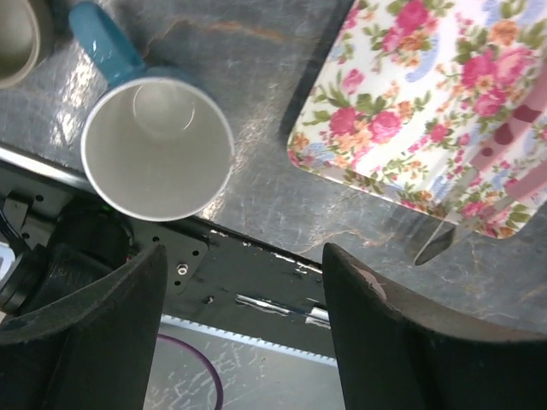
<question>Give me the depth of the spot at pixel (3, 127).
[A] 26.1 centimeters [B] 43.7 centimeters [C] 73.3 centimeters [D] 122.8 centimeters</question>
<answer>A</answer>
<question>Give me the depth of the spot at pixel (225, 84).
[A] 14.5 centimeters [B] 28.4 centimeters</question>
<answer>B</answer>
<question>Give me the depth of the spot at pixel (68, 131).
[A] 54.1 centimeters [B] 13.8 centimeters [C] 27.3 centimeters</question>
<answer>C</answer>
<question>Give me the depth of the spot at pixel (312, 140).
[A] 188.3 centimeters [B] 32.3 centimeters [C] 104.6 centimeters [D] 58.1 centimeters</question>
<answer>B</answer>
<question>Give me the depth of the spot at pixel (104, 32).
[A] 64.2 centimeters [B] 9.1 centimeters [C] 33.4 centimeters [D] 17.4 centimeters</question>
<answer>D</answer>
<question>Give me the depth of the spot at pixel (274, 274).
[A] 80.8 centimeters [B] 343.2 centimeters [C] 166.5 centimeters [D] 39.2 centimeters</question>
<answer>D</answer>
